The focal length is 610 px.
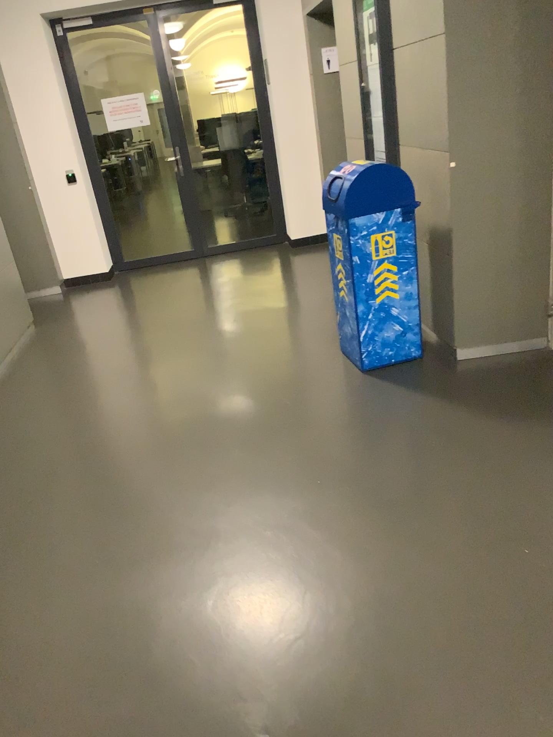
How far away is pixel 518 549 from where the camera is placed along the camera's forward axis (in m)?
1.96

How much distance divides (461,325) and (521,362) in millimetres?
371

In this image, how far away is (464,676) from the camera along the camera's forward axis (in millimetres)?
1578

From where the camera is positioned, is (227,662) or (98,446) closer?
(227,662)

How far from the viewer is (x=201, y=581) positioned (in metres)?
2.04

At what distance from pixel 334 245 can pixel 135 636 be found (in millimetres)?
2213

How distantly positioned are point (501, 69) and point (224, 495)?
226cm

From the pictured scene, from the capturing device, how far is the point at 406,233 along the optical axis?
3.21 meters

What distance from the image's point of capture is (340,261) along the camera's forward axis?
331 cm

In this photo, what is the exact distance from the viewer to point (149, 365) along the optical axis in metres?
3.89

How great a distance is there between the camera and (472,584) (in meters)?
1.86

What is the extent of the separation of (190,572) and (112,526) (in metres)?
0.47

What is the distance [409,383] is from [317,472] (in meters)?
0.91

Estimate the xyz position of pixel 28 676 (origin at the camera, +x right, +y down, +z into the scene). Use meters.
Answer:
(-0.72, 0.92, 1.78)

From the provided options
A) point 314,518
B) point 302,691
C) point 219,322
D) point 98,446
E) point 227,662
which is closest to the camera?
point 302,691

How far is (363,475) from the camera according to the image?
8.11 ft

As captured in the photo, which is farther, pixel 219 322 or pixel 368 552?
pixel 219 322

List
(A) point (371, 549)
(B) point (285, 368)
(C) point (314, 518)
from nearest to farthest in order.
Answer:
1. (A) point (371, 549)
2. (C) point (314, 518)
3. (B) point (285, 368)

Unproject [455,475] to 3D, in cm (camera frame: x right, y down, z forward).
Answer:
(70, 45, 238)

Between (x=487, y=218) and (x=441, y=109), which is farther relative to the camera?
(x=487, y=218)

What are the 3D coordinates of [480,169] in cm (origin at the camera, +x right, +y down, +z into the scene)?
(99, -92, 294)

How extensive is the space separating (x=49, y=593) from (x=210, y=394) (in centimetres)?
146

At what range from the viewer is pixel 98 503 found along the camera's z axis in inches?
100
